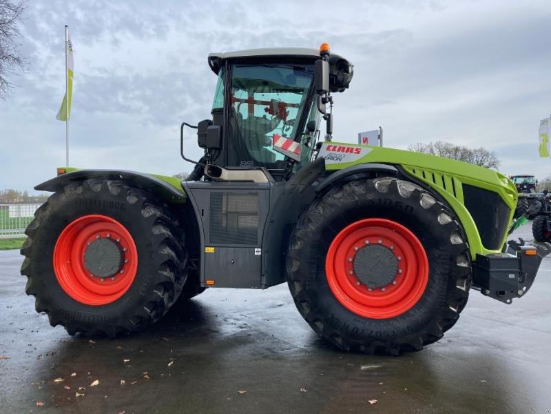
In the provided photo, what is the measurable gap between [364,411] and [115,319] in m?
2.47

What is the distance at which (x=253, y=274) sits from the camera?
415 centimetres

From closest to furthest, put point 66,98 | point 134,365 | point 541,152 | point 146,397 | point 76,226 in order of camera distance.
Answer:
point 146,397 → point 134,365 → point 76,226 → point 66,98 → point 541,152

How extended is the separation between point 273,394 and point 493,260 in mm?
2165

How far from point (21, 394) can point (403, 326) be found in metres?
2.95

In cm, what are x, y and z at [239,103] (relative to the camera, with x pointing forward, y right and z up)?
(463, -39, 111)

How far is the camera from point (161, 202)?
4.39 metres

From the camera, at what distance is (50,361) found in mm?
3652

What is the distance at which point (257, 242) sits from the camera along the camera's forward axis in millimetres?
4184

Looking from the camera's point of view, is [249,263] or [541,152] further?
[541,152]

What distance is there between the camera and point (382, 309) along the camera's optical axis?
3865mm

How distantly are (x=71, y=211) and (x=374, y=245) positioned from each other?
292 centimetres

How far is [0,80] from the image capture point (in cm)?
1456

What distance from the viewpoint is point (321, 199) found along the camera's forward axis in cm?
390

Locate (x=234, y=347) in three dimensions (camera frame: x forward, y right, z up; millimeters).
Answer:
(4016, -380, -1300)

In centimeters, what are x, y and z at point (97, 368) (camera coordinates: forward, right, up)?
(351, -144, -130)

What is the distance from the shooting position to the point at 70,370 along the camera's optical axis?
11.4ft

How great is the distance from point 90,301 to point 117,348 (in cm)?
58

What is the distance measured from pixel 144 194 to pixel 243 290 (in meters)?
3.06

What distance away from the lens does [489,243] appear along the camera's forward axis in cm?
416

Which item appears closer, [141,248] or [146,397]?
[146,397]

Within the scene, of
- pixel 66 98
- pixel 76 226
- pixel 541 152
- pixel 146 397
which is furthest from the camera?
pixel 541 152

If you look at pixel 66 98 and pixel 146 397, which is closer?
pixel 146 397
